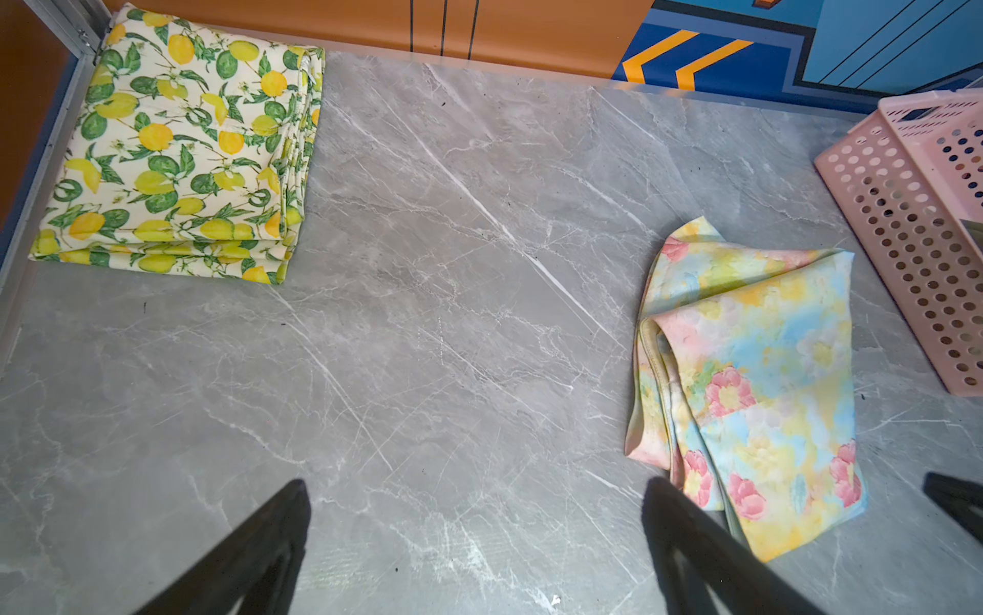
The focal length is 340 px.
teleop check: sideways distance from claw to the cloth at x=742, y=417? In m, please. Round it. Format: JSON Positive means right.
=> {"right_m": 0.25}
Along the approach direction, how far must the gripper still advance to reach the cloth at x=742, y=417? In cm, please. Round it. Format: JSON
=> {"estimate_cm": 18}
